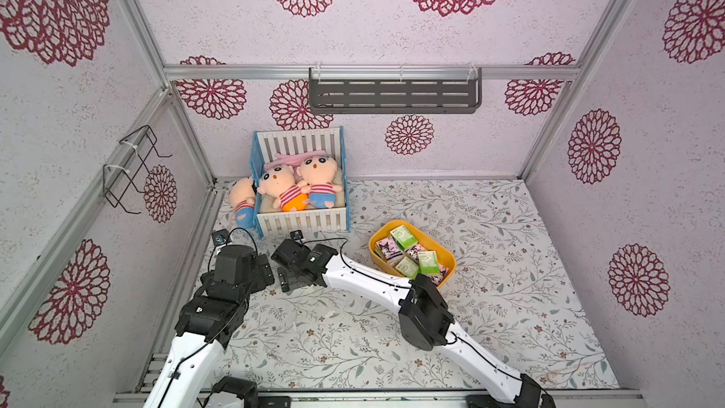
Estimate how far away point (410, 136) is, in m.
1.16
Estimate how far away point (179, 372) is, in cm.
45.7
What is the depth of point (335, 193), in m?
1.07
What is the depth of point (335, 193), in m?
1.07
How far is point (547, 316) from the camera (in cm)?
90.8
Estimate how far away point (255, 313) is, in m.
0.91
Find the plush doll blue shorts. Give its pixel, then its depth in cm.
(317, 174), 105.0 cm
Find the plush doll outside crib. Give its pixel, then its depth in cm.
(241, 195), 108.3 cm
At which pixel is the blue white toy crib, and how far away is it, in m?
(267, 142), 1.113 m
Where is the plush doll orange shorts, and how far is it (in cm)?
(291, 194), 104.7 cm
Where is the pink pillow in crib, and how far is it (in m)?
(293, 161), 1.153 m
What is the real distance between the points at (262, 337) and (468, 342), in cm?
52.2
